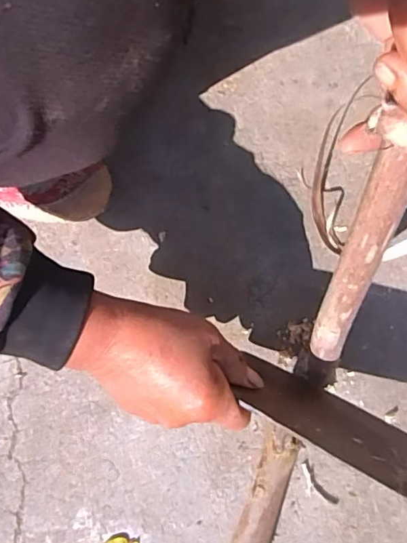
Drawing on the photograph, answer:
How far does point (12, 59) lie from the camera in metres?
0.125

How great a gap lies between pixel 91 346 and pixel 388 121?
7.83 inches

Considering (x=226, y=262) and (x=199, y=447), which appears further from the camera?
(x=226, y=262)

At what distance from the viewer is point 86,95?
0.473 ft

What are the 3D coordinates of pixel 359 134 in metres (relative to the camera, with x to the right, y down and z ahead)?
(0.069, -0.062, 0.234)

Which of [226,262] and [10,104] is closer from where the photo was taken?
[10,104]

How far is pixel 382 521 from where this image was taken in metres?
0.421

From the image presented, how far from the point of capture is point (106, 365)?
0.313 meters

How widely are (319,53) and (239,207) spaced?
0.189 meters

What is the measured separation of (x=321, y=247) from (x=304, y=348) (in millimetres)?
95

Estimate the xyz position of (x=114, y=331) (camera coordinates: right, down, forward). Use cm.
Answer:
(-5.4, 3.6, 30.1)

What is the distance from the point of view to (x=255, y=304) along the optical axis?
463 mm

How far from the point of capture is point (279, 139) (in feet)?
1.660

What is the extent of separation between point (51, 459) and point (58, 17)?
383 millimetres

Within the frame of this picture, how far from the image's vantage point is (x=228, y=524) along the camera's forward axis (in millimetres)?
415

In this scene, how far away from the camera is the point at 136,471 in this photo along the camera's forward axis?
422 mm

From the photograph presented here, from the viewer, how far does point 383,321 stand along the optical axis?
464 millimetres

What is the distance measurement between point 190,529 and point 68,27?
396 millimetres

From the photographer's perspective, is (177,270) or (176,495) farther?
(177,270)

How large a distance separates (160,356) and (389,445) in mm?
179

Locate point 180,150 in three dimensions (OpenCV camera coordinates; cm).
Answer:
(-2.4, -11.8, 49.5)
